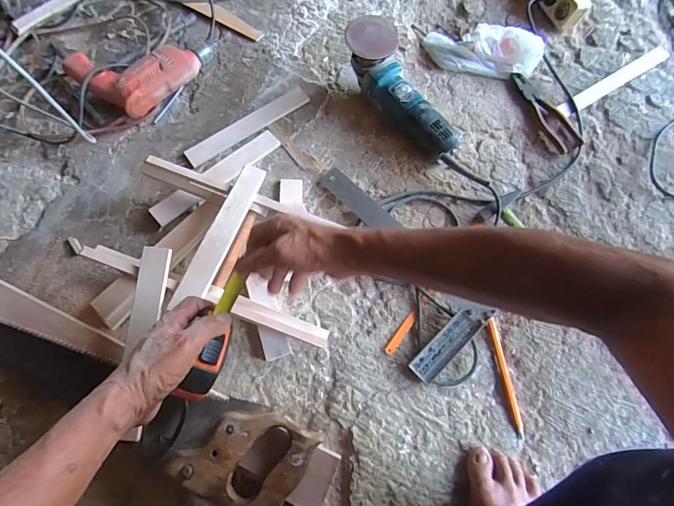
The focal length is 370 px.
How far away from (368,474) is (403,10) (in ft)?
2.916

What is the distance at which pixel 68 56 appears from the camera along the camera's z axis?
2.193 feet

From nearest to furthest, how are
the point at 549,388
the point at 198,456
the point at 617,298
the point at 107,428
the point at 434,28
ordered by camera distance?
1. the point at 617,298
2. the point at 107,428
3. the point at 198,456
4. the point at 549,388
5. the point at 434,28

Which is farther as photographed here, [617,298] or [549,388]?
[549,388]

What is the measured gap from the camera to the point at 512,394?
0.546 metres

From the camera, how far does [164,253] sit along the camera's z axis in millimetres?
510

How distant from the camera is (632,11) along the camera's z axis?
79.7cm

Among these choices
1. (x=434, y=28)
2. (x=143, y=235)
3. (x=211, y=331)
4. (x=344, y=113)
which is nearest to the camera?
(x=211, y=331)

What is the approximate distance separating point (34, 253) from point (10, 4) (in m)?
0.555

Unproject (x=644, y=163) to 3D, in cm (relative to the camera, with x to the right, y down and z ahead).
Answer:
(55.9, -16.3, 67.2)

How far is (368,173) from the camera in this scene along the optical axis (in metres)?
0.657

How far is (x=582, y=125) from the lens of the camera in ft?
2.301

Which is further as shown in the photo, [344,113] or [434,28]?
[434,28]

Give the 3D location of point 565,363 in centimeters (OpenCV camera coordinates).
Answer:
(34.5, 16.7, 55.7)

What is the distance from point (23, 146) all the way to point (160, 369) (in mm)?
607

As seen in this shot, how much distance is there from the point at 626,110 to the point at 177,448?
95.2 centimetres

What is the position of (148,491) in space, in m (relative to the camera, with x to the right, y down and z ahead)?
(-0.243, 0.307, 0.476)

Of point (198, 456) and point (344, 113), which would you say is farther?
point (344, 113)

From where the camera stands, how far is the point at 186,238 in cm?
59.0

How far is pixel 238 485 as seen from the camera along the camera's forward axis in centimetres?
49.2

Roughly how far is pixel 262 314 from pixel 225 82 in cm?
47.3

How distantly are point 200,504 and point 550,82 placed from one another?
935 millimetres

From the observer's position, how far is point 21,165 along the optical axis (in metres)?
0.666
